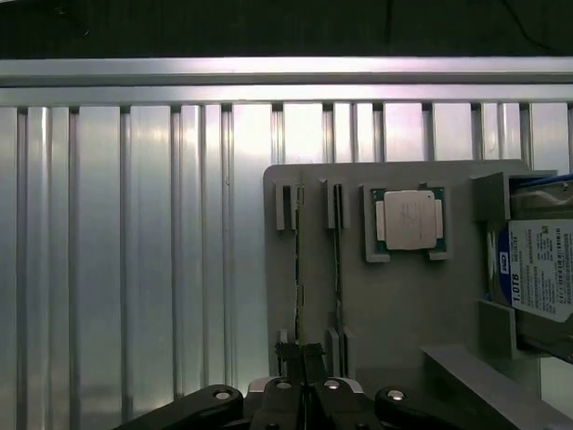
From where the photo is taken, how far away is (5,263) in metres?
0.28

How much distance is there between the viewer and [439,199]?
269 millimetres

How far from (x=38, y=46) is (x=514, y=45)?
60.80 inches

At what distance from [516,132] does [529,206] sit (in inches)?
3.78

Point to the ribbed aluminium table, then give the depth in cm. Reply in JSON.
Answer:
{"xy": [126, 252], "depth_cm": 28.0}

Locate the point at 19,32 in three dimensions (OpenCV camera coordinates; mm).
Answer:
(-838, -575, 1134)

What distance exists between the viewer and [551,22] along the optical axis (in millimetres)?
1236

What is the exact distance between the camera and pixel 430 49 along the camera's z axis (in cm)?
120.0

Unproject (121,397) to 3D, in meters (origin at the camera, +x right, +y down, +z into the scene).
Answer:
(-0.126, 0.139, 0.274)

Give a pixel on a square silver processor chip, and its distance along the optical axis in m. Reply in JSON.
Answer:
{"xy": [408, 219], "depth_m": 0.264}

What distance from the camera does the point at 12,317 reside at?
0.27 m

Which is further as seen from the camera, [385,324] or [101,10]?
[101,10]

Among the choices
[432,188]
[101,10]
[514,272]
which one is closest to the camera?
[514,272]

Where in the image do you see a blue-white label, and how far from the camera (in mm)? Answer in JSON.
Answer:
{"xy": [543, 276], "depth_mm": 217}

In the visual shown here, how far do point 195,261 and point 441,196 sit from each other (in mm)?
191

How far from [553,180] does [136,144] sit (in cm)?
28.6

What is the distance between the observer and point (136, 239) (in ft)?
0.92

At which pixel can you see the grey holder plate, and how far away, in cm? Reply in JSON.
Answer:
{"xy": [395, 307], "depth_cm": 27.4}

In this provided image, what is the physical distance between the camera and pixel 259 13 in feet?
3.87

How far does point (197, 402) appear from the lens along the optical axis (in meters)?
0.09

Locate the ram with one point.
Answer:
(298, 270)

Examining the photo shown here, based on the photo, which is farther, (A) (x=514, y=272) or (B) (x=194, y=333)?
(B) (x=194, y=333)
